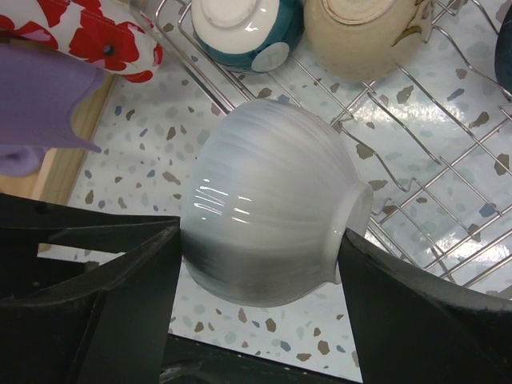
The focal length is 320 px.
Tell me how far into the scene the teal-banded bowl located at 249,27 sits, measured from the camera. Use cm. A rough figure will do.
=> 28 centimeters
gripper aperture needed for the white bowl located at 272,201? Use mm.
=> 71 millimeters
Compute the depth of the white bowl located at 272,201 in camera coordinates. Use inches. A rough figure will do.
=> 5 inches
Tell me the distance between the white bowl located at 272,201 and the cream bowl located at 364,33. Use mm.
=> 191 millimeters
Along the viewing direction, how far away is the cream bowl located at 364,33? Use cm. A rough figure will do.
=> 25 centimeters
